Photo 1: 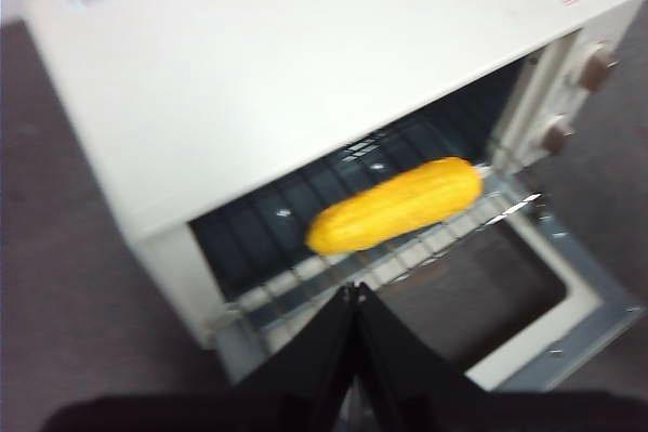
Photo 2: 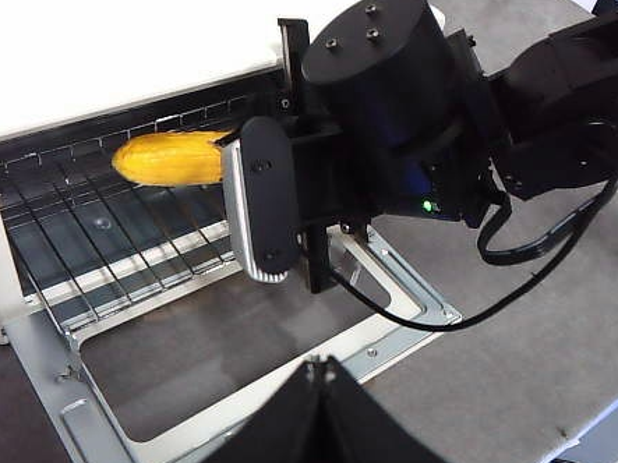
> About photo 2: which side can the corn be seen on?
left
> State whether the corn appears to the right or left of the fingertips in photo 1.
right
